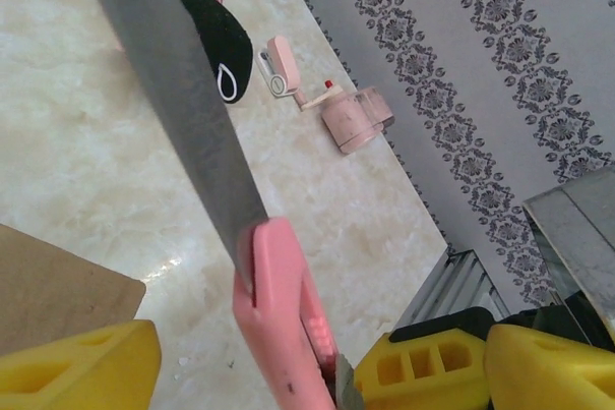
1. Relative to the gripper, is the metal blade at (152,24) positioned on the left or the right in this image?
left
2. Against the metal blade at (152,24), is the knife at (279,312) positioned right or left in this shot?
right
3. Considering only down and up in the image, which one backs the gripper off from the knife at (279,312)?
down
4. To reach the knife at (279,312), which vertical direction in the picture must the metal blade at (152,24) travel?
down
